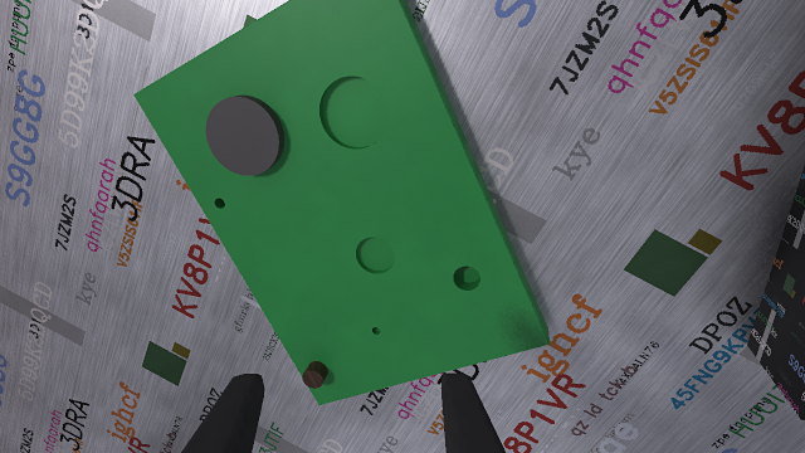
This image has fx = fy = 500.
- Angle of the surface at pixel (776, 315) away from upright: 0 degrees
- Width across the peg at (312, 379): 1.2cm
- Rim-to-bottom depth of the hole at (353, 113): 0.4cm
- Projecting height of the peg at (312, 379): 0.8cm
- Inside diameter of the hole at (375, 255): 2.0cm
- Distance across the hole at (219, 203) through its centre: 0.6cm
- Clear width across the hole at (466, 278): 1.3cm
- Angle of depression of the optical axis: 66 degrees
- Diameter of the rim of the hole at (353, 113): 3.2cm
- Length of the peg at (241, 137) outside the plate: 0.6cm
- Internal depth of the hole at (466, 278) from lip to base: 0.9cm
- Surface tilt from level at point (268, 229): 0 degrees
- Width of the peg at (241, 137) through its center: 3.6cm
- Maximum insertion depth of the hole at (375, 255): 0.3cm
